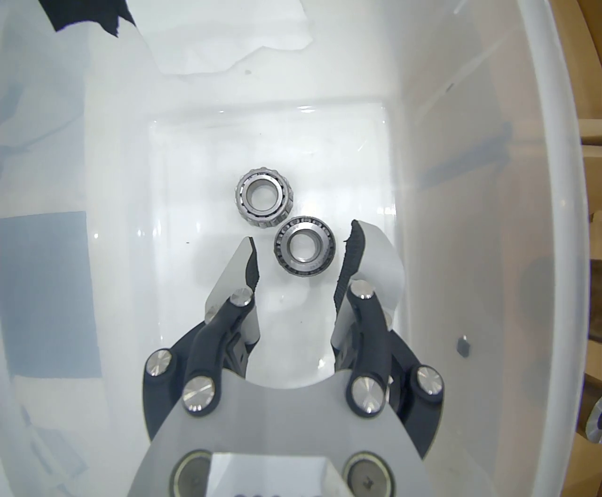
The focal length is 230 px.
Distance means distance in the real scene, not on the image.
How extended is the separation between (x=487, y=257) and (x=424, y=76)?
100 millimetres

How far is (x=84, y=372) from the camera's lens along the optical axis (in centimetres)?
15.5

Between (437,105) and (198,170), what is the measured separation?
0.489 ft

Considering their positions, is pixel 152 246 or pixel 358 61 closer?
pixel 358 61

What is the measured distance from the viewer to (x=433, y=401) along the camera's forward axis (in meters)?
0.061

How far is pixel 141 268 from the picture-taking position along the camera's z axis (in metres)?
0.155

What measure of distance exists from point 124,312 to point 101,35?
0.161m

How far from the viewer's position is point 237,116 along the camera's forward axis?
15.6 centimetres

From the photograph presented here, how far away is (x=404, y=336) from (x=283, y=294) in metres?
0.090

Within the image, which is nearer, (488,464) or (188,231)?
(488,464)

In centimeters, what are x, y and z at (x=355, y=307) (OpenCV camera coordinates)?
(2.2, 2.5, 8.1)

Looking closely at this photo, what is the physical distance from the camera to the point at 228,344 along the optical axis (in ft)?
0.244

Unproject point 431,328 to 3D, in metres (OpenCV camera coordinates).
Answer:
(0.081, 0.054, 0.130)

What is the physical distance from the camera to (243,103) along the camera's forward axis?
155 millimetres

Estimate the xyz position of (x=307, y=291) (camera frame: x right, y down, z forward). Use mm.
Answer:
(8, 37, 156)

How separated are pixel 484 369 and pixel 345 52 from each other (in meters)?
0.166

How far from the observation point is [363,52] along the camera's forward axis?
11.5 cm

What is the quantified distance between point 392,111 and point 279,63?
82mm

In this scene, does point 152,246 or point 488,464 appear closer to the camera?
point 488,464

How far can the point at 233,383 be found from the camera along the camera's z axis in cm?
6.0

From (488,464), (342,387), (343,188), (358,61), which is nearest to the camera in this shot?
(342,387)

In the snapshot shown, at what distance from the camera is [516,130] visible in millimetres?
71

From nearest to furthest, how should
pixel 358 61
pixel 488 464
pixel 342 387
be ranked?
1. pixel 342 387
2. pixel 488 464
3. pixel 358 61
